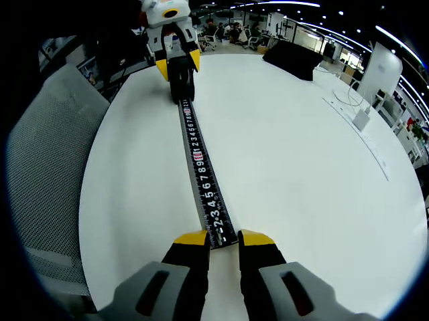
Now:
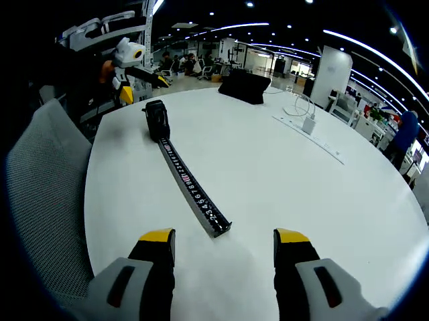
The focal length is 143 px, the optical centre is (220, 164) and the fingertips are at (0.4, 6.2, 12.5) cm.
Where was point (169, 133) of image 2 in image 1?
[194, 94]
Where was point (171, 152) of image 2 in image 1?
[190, 118]
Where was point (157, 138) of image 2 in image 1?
[178, 98]
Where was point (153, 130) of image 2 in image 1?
[175, 89]
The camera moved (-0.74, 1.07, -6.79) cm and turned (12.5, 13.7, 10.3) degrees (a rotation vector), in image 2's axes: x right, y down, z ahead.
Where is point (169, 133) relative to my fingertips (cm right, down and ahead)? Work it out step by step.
Same point in image 1: (194, 94)
Lens distortion: small
Corrected for the turn = (194, 94) rotated by (-12.5, -13.7, -10.3) degrees = (150, 134)
Parallax in x = 150 - 169 = -19 px
Pixels from centre = 150 - 220 = -70 px
Depth = (focal length * move right - pixels from centre * move ahead) / parallax = (143 * (-0.74) - (-70) * (-6.79)) / (-19) = (-105.82 - 475.3) / (-19) = -581.12 / (-19) = 30.6 cm
Right of the camera: about -11.5 cm
Down from the camera: about -7.1 cm
Offset = (right, down, depth) - fingertips = (-11.5, -7.1, 30.6) - (0.4, 6.2, 12.5) = (-11.9, -13.3, 18.1) cm
Between the fingers? no
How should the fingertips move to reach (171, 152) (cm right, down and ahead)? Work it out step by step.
Same point in image 1: (190, 118)
Lens distortion: small
Corrected for the turn = (190, 118) rotated by (-12.5, -13.7, -10.3) degrees = (148, 158)
Parallax in x = 148 - 171 = -23 px
Pixels from centre = 148 - 220 = -72 px
Depth = (focal length * move right - pixels from centre * move ahead) / parallax = (143 * (-0.74) - (-72) * (-6.79)) / (-23) = (-105.82 - 488.88) / (-23) = -594.7 / (-23) = 25.9 cm
Right of the camera: about -9.2 cm
Down from the camera: about -2.2 cm
Offset = (right, down, depth) - fingertips = (-9.2, -2.2, 25.9) - (0.4, 6.2, 12.5) = (-9.6, -8.4, 13.4) cm
Between the fingers? no
